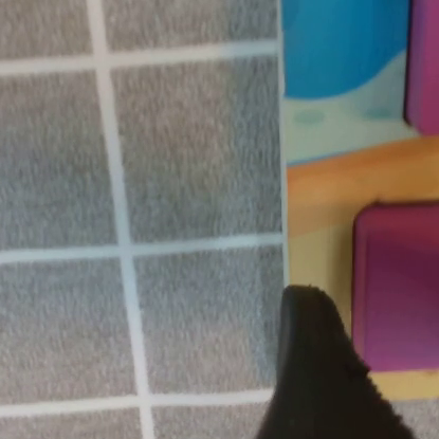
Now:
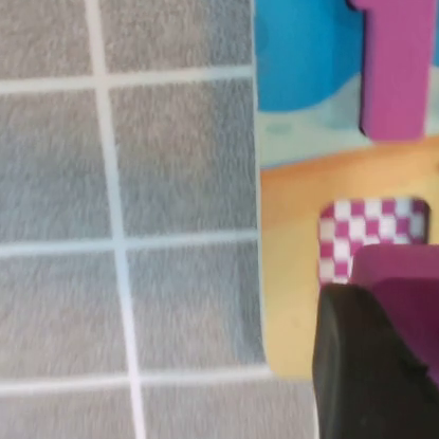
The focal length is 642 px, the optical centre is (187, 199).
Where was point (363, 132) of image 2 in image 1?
[407, 122]
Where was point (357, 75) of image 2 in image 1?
[401, 53]
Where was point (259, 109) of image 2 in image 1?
[286, 94]
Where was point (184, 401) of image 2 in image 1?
[200, 425]
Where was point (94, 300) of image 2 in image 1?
[98, 313]
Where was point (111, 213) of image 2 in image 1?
[116, 214]
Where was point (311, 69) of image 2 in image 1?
[348, 44]
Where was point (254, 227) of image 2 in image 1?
[278, 230]
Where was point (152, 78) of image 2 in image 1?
[161, 59]
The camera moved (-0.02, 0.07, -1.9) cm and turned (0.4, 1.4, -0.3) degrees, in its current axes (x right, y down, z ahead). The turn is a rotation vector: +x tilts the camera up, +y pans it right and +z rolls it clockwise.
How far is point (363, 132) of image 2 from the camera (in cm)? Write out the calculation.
In image 1: (407, 122)
Lens distortion: small
Without the rotation = (407, 122) rotated by (-0.4, -1.4, 0.3) degrees = (390, 128)
Shift in x = 390 - 363 = 27 px
Pixels from centre = 390 - 187 = 203 px
Depth = (focal length · move right - pixels from centre · move ahead) / shift = (642 · (-0.02) - 203 · (-1.9)) / 27 = (-12.84 - (-385.7)) / 27 = 372.86 / 27 = 13.8 cm
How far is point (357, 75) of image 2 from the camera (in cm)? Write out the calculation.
In image 1: (401, 53)
Lens distortion: small
Without the rotation = (401, 53) rotated by (-0.4, -1.4, 0.3) degrees = (384, 60)
Shift in x = 384 - 357 = 27 px
Pixels from centre = 384 - 187 = 197 px
Depth = (focal length · move right - pixels from centre · move ahead) / shift = (642 · (-0.02) - 197 · (-1.9)) / 27 = (-12.84 - (-374.3)) / 27 = 361.46 / 27 = 13.4 cm
